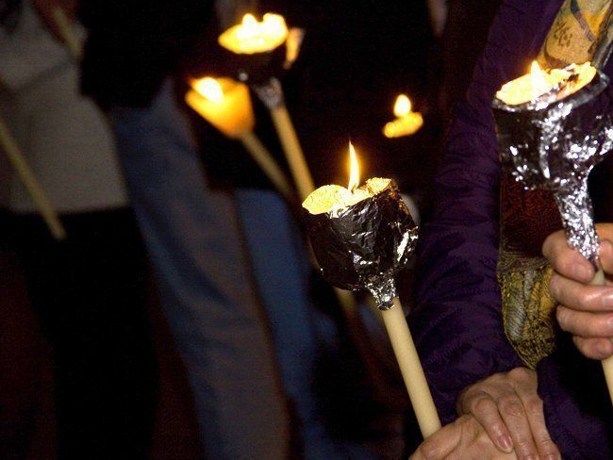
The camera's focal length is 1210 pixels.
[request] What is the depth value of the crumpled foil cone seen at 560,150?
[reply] 83.4 centimeters
